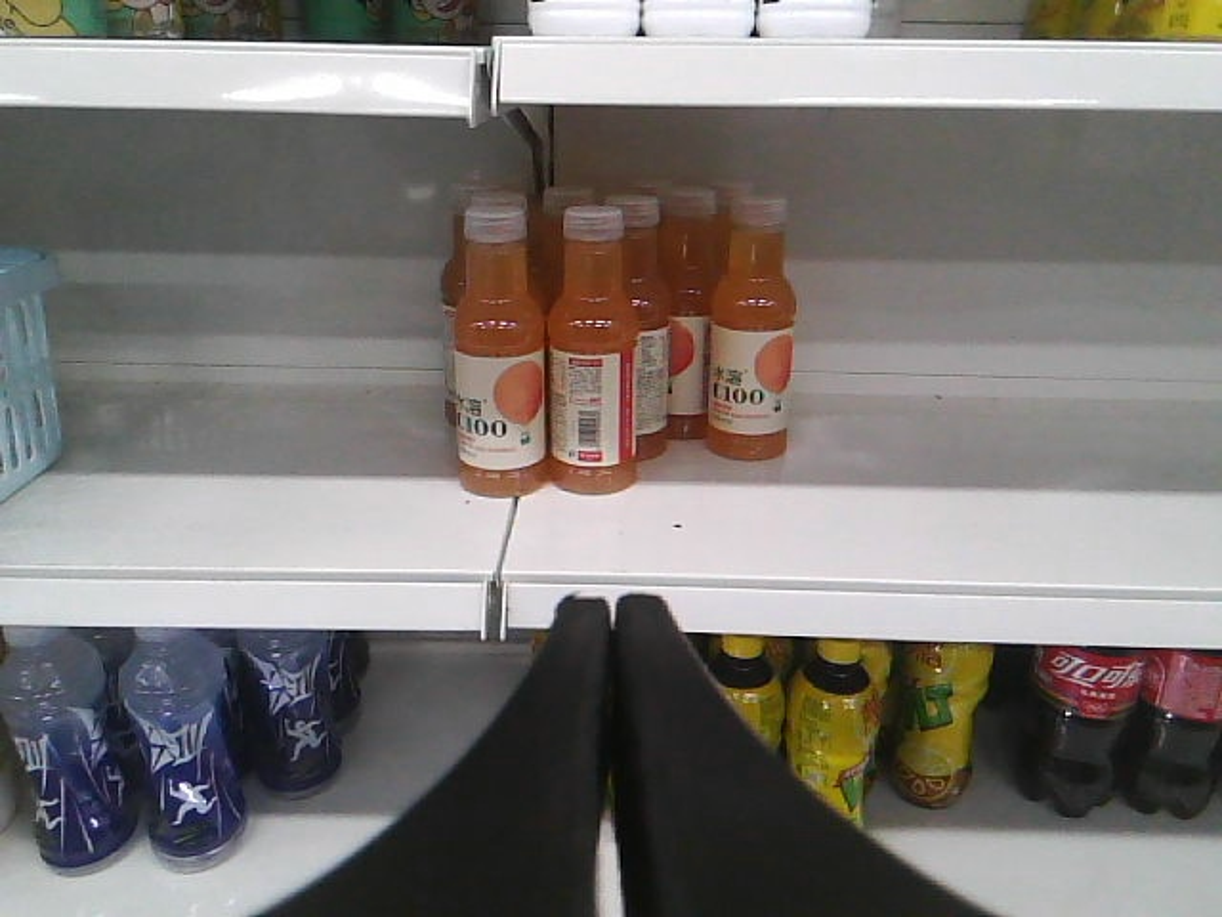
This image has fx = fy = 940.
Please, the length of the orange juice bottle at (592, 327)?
0.20 metres.
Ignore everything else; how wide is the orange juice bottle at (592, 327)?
That'd be about 0.06 metres.
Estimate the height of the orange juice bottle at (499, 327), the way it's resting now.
I'd say 0.19 metres.
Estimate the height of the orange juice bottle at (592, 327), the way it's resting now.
It stands 0.19 metres high.
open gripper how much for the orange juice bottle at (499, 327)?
About 0.06 metres.
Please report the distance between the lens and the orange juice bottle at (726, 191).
0.73 metres from the camera.
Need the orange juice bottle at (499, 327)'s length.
About 0.20 metres.
